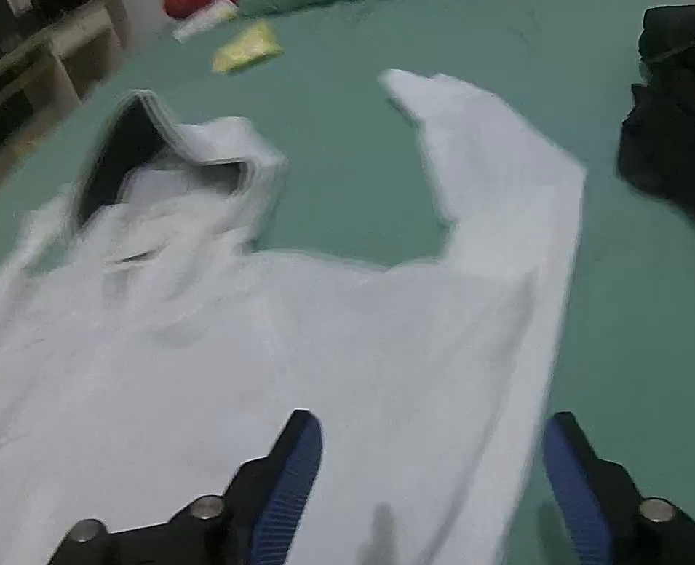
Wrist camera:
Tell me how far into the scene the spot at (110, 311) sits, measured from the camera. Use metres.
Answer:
About 0.320 metres.
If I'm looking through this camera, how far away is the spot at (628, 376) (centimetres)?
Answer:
About 18.9 centimetres.
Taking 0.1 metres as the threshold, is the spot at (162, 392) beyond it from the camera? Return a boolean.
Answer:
True
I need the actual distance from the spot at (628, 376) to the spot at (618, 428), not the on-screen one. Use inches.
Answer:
About 1.2 inches.
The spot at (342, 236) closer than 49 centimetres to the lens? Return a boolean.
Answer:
True
